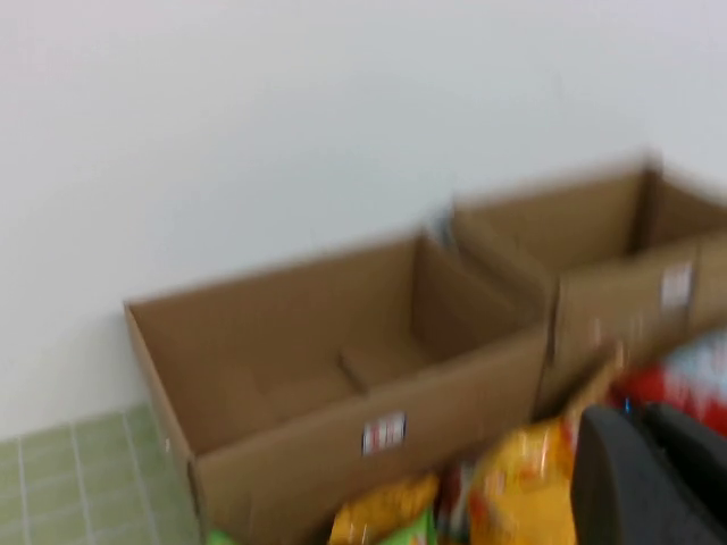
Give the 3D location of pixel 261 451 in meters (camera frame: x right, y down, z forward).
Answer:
(-0.067, 0.117, 0.472)

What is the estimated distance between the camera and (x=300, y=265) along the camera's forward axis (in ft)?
2.216

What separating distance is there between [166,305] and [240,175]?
0.137 meters

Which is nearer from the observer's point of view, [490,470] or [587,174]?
[490,470]

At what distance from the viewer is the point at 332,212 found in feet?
2.269

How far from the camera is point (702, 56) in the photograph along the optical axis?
0.772m

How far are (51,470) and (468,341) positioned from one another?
1.355 feet

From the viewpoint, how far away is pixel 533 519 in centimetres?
46.9

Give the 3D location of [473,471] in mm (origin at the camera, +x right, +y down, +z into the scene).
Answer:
(94, 157, 569)

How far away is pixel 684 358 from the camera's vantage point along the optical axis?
648 mm

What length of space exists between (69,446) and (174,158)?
11.74 inches

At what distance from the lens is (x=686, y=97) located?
2.615ft

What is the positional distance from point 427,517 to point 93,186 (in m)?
0.389

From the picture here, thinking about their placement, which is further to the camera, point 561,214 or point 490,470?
point 561,214

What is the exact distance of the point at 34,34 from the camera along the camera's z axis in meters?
0.522

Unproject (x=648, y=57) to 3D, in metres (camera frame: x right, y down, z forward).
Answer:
(0.310, -0.242, 0.744)

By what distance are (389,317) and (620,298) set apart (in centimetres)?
25.1

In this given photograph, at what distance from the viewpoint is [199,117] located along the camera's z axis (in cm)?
59.5

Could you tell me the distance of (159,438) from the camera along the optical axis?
67.2cm

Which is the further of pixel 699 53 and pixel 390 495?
pixel 699 53

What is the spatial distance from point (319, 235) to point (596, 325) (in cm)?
28.0
